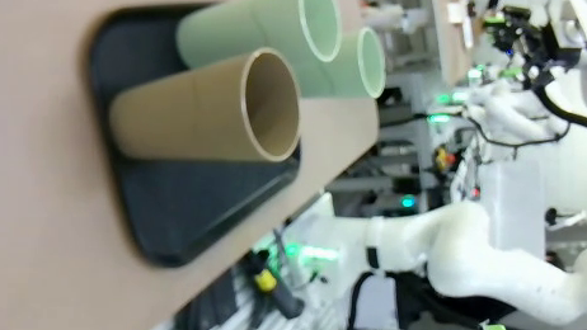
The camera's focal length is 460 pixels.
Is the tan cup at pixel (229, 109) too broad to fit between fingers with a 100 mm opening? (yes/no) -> No
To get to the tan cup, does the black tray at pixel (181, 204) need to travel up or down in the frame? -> Up
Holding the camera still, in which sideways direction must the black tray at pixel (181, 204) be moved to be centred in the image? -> Right
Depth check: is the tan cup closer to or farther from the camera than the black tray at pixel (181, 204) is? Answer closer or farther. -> Closer
